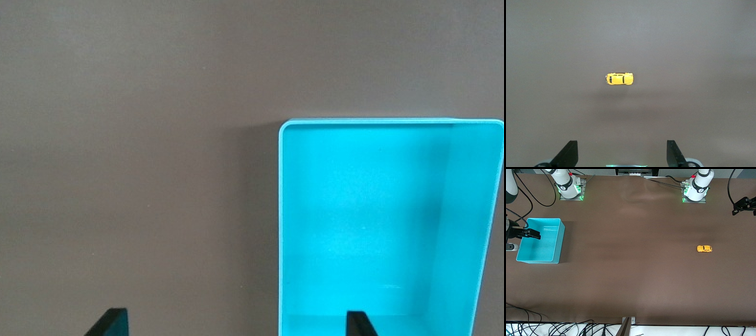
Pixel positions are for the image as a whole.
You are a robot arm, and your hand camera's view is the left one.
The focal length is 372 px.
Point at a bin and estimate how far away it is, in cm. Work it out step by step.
Position in the image: (478, 239)
Edge pixels: (279, 244), (488, 244)
Size in the image = 488 - 279 = 209 px
Actual size ~ 26.3 cm
Distance = focal length * actual size / size in the image = 372 * 26.3 / 209 = 46.8 cm
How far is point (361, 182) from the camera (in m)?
0.512
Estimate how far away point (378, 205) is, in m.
0.519
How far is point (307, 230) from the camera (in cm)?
53.0
